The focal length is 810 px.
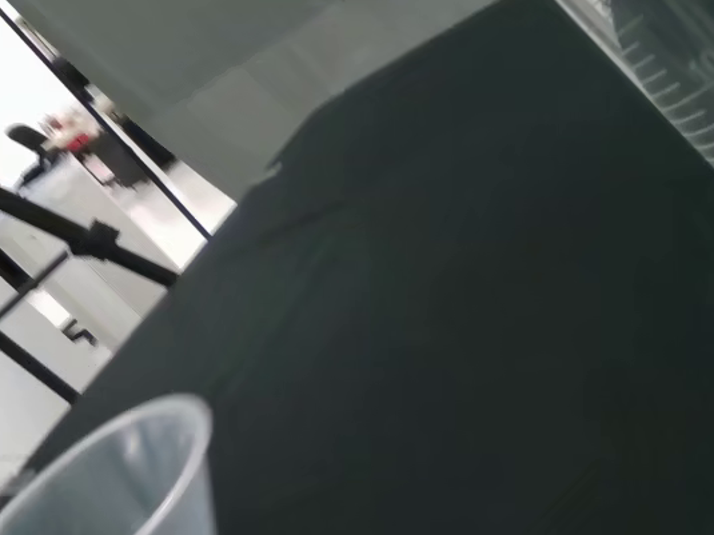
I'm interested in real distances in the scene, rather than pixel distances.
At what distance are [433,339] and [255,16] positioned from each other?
1257 millimetres

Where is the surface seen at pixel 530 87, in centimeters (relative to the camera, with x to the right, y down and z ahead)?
(12.3, -12.8, 58.0)

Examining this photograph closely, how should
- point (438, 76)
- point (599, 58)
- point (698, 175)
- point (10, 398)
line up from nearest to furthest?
point (698, 175)
point (599, 58)
point (438, 76)
point (10, 398)

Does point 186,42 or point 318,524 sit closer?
point 318,524

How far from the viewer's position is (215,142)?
1847 millimetres

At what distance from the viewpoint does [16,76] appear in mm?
7011

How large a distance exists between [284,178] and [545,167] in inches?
15.71

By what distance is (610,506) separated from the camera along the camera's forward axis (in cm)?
25.6

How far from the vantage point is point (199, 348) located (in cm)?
59.6

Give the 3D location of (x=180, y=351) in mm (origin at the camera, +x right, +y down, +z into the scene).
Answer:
(-133, 64, 616)

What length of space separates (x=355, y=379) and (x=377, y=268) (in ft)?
0.35

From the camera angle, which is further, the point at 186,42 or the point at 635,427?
the point at 186,42

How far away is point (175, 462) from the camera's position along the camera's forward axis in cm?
17.6

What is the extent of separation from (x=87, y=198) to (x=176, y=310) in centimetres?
191.7

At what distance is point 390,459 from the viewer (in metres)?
0.35

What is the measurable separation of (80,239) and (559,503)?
24.70 inches

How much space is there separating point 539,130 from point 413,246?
0.11m

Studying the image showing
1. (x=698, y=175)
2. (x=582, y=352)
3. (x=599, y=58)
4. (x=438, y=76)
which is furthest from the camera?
(x=438, y=76)

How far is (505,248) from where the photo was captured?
423 millimetres

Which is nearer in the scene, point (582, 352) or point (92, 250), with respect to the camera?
point (582, 352)

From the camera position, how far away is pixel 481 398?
33.8 centimetres

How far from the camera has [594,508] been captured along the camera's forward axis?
25.9cm

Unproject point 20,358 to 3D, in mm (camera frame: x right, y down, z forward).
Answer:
(-442, 119, 1075)
